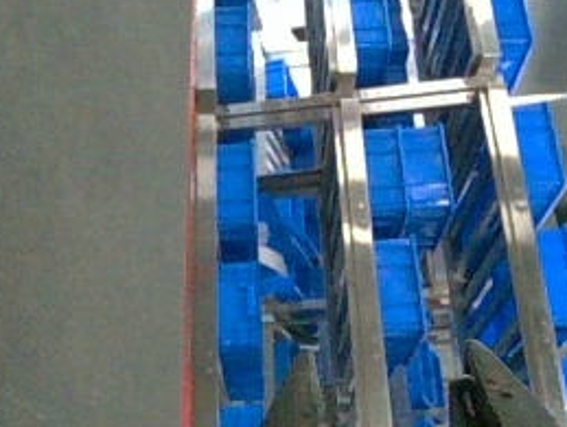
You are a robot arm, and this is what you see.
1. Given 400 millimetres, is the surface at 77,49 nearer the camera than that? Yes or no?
No.
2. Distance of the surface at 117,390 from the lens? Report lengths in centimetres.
About 58.4 centimetres.
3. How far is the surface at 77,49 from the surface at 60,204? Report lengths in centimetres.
About 11.6 centimetres.
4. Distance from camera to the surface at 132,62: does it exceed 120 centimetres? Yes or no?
No.
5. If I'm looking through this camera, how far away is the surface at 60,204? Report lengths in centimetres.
About 50.8 centimetres.
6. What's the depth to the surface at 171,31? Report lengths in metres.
About 0.851 metres.
